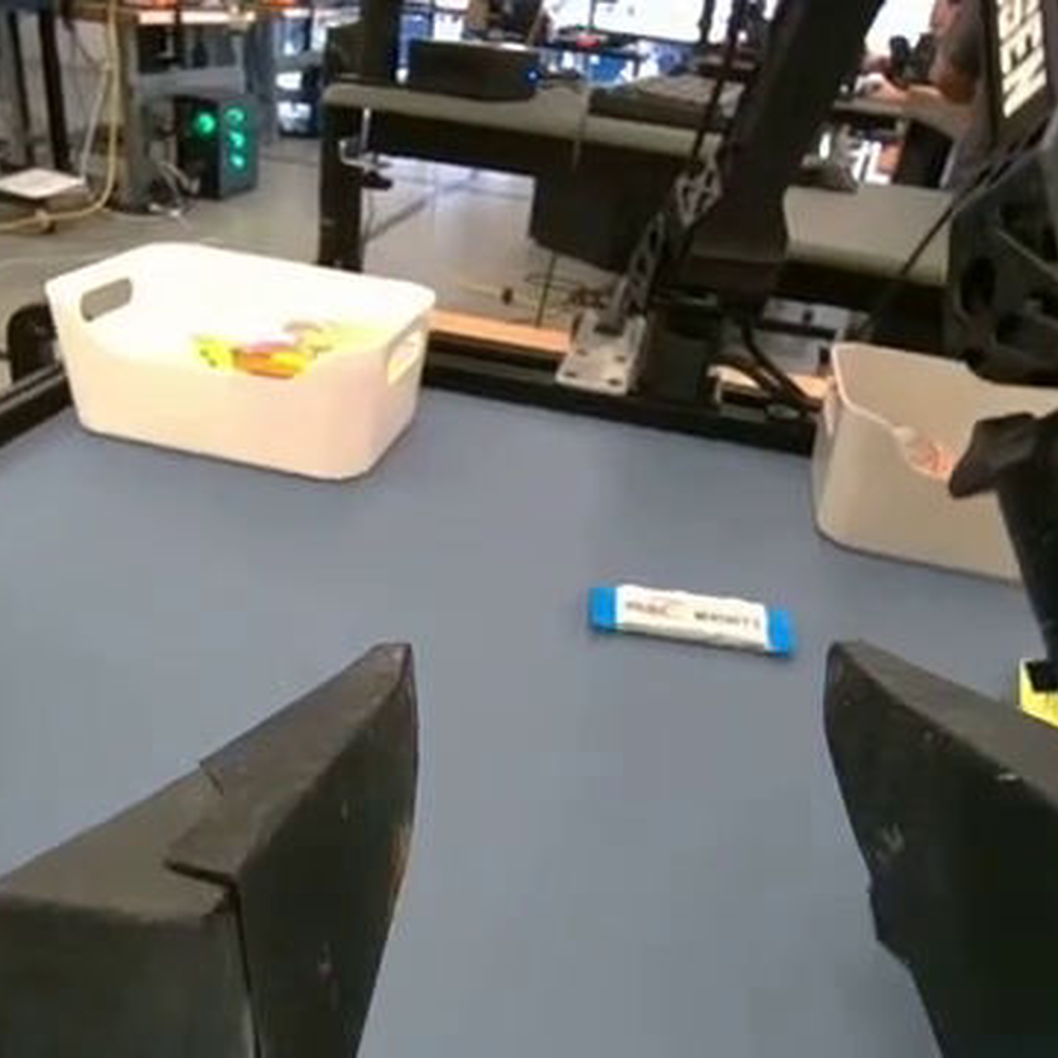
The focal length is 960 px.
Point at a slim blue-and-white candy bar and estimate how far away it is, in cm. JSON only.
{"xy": [650, 612], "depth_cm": 44.0}
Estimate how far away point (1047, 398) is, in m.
0.587
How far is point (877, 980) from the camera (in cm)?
29.0
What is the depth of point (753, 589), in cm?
48.6
